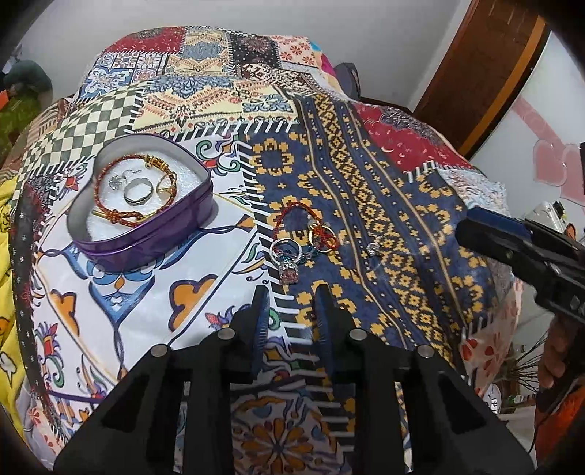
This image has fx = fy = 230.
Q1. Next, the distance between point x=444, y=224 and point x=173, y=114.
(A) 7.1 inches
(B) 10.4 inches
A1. B

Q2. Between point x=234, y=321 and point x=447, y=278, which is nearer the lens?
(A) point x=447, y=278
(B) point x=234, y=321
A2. B

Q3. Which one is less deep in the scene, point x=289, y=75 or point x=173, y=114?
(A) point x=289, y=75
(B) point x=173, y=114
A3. B

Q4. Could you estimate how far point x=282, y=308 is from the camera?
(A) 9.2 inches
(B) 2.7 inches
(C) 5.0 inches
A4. C

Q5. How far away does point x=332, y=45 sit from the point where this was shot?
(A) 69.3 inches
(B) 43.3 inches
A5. B

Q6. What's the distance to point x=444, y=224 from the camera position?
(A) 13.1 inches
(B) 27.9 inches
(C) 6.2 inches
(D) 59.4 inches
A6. C

